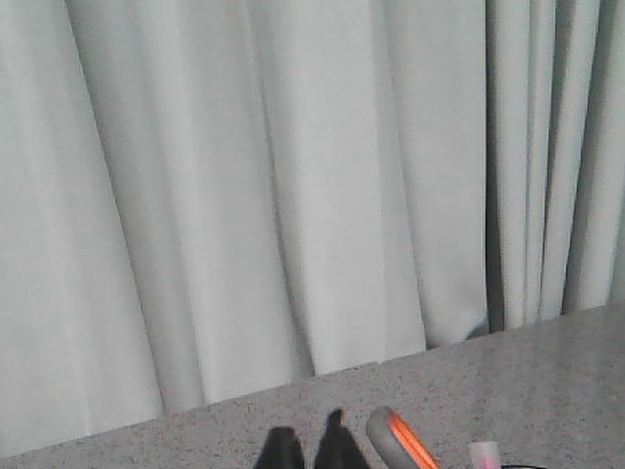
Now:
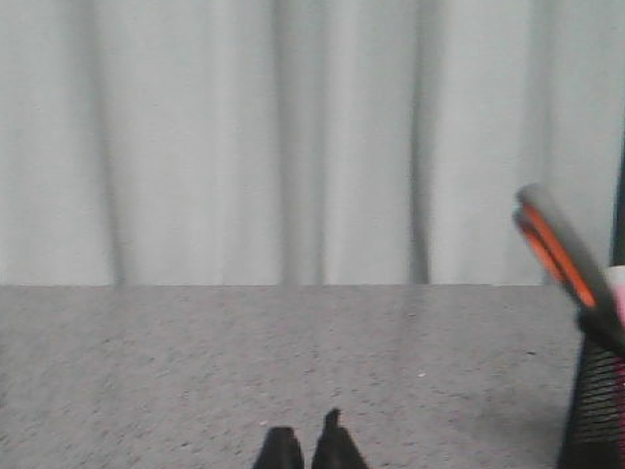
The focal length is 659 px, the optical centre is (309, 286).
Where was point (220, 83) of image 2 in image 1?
[44, 241]
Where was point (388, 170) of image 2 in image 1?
[250, 278]
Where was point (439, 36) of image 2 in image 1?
[276, 137]
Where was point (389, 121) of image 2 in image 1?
[241, 231]
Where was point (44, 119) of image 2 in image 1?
out of view
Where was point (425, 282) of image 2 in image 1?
[311, 369]
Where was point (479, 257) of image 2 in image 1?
[360, 338]
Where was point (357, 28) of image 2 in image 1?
[186, 154]
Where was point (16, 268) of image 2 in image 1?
out of view
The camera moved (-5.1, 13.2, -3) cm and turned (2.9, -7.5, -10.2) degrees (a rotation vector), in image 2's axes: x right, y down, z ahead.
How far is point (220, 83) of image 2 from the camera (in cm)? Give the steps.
Match in image 1: (44, 241)
Lens distortion: small
Corrected for the turn = (44, 241) rotated by (-2.9, 7.5, 10.2) degrees = (149, 239)
Parallax in y = 239 - 83 = 156 px
Pixels from centre = 239 - 286 = -47 px
Depth = (focal length * move down - pixels from centre * move ahead) / parallax = (659 * 13.2 - (-47) * (-3)) / 156 = (8698.8 - 141) / 156 = 8557.8 / 156 = 54.9 cm
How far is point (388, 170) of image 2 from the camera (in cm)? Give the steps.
Match in image 1: (250, 278)
Lens distortion: small
Corrected for the turn = (250, 278) rotated by (-2.9, 7.5, 10.2) degrees = (335, 309)
Parallax in y = 309 - 170 = 139 px
Pixels from centre = 309 - 286 = 23 px
Depth = (focal length * move down - pixels from centre * move ahead) / parallax = (659 * 13.2 - 23 * (-3)) / 139 = (8698.8 - (-69)) / 139 = 8767.8 / 139 = 63.1 cm
